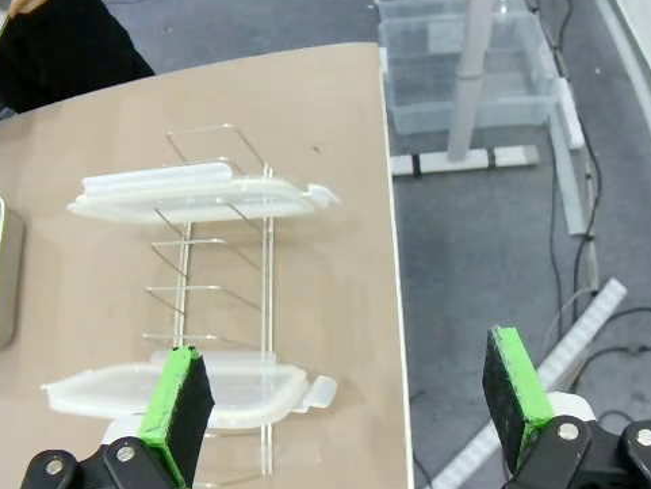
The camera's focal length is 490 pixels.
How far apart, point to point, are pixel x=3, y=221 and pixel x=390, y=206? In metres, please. about 0.45 metres
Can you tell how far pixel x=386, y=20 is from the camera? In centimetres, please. about 149 centimetres
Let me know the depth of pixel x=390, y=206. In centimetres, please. about 47 centimetres
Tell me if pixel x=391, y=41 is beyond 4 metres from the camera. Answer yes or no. no
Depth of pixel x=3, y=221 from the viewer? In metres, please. about 0.50 metres
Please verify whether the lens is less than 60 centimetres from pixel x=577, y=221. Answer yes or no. no
